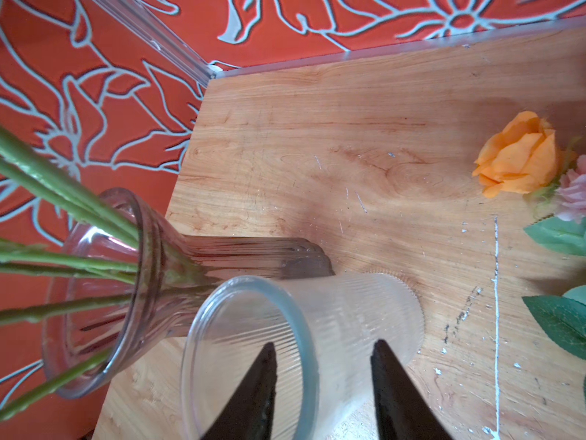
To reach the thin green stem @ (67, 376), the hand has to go left.
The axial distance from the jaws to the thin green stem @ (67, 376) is 0.012 m.
